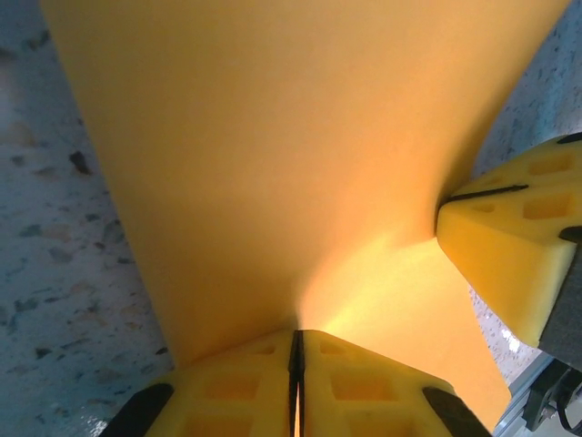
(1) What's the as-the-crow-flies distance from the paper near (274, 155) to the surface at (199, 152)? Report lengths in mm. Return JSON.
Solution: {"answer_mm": 14}
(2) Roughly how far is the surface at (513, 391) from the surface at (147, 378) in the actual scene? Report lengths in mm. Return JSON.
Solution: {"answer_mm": 281}
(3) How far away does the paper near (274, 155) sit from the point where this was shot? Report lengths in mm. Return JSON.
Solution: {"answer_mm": 66}
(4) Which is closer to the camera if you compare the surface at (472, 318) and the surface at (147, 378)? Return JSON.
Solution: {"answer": "surface at (147, 378)"}
